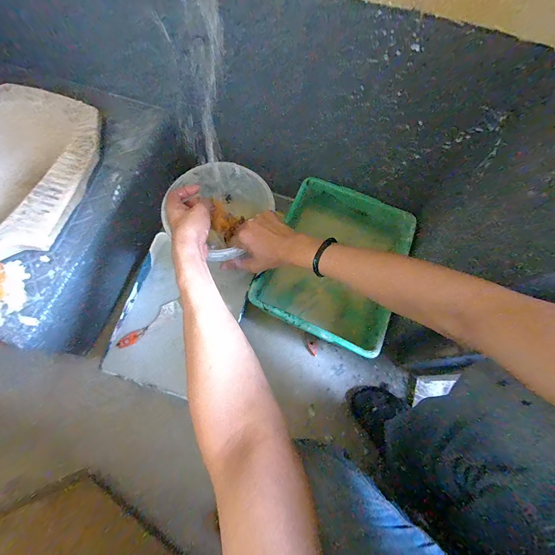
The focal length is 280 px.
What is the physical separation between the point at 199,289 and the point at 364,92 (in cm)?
49.2

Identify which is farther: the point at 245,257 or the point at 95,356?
the point at 95,356

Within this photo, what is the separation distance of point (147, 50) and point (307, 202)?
48.9 centimetres

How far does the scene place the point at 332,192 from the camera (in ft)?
2.488

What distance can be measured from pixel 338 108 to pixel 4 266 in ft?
2.463

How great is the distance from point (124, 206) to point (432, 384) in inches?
32.93

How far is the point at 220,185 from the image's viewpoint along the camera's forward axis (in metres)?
0.611

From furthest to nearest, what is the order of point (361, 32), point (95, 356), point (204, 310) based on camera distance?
point (95, 356) > point (361, 32) > point (204, 310)

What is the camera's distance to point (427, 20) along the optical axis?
1.346 feet

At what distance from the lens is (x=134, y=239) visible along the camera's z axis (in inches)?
27.76

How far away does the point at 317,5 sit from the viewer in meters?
0.439

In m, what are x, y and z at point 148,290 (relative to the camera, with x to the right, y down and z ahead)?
(-0.327, 0.033, 0.713)

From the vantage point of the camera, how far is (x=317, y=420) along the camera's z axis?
656 mm

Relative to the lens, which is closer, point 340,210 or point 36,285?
point 36,285

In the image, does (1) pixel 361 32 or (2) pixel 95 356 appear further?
(2) pixel 95 356

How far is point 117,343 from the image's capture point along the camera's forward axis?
666mm

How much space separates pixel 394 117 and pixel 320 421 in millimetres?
678

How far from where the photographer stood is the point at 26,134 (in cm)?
65.9

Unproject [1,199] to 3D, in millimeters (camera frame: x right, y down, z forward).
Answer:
(-652, -184, 662)

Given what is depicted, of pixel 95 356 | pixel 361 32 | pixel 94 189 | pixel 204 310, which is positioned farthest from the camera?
pixel 95 356

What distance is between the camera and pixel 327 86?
563mm

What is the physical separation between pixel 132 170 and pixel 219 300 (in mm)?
502

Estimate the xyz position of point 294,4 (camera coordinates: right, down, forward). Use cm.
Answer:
(2.7, -43.9, 45.0)
